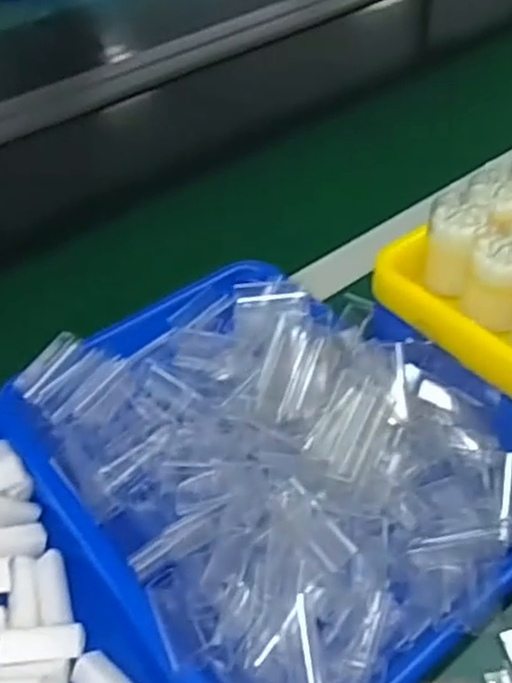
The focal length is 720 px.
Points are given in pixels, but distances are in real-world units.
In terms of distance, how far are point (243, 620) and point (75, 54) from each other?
4.699 ft

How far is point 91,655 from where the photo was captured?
16.42 inches

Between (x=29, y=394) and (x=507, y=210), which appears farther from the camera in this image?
(x=29, y=394)

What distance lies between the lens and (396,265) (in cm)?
48.9

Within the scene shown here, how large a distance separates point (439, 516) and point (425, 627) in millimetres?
71

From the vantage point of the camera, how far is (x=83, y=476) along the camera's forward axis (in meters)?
0.473

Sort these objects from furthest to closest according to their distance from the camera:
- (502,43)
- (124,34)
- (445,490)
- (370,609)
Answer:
1. (124,34)
2. (502,43)
3. (445,490)
4. (370,609)

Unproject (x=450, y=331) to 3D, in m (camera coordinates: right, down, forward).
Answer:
(0.124, -0.006, 0.454)

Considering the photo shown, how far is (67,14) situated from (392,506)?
4.236 feet

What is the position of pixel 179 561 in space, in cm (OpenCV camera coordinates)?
(-4.4, 12.8, 42.4)

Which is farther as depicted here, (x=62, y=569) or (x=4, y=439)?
(x=4, y=439)

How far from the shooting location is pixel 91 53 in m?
1.576

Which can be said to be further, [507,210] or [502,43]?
[502,43]

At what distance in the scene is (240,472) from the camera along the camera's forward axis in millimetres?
440

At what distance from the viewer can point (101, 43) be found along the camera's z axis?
1574 mm

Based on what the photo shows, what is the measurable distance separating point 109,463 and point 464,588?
235mm

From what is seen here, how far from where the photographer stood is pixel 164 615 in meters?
0.411

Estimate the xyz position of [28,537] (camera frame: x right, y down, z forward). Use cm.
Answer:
(-14.3, 12.4, 46.5)

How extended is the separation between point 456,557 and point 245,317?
0.758 ft

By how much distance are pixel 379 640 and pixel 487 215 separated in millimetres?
269

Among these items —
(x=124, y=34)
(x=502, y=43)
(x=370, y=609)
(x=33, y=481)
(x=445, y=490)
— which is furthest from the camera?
(x=124, y=34)

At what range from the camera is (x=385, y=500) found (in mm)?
422

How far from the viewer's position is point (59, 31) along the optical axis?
4.796 ft
